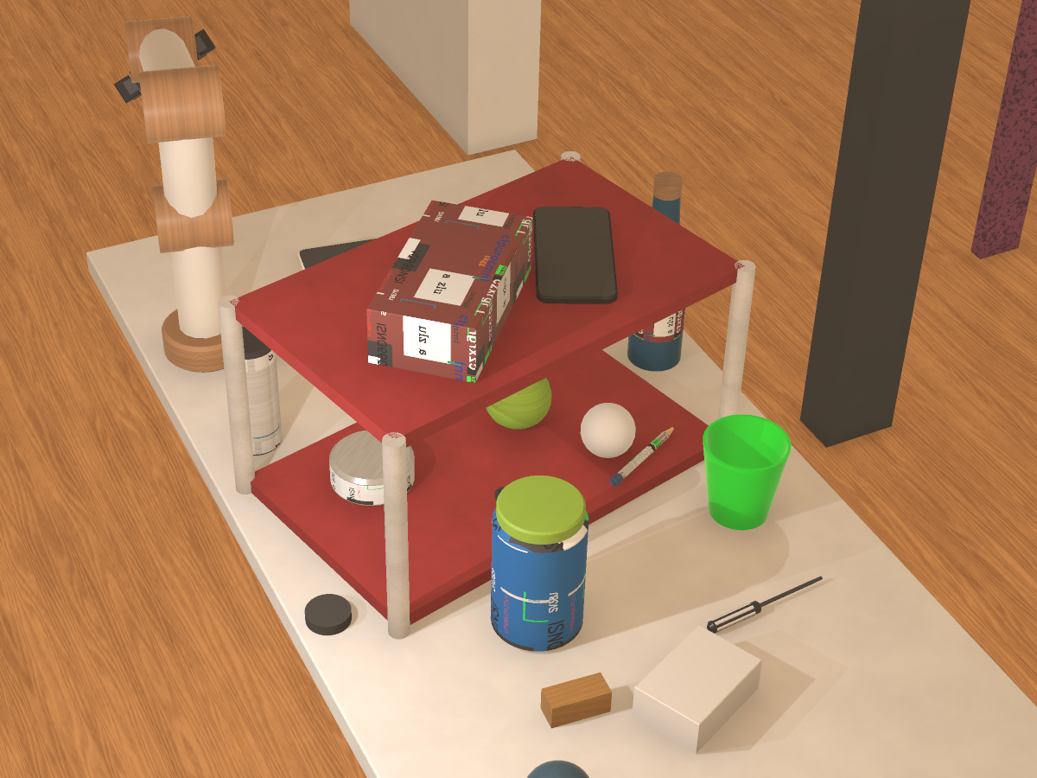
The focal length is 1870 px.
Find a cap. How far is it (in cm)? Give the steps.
Position in the image: (327, 615)
Edge pixels: (305, 614), (351, 614)
Apparent size = 351 - 305 = 46 px
True size ≈ 4.3 cm
Depth = focal length × true size / apparent size = 1870 × 4.3 / 46 = 174.8 cm
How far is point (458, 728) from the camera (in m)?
1.667
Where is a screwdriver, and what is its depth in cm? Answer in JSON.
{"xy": [748, 610], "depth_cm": 177.3}
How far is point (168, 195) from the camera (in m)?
1.939
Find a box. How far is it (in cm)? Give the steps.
Position in the image: (450, 291)
Edge pixels: (395, 263), (506, 317)
Apparent size = √((506 - 395)² + (317 - 263)²) = 123 px
True size ≈ 11.3 cm
Depth = focal length × true size / apparent size = 1870 × 11.3 / 123 = 171.8 cm
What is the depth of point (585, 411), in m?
1.998
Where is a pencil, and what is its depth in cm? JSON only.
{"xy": [640, 457], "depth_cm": 192.5}
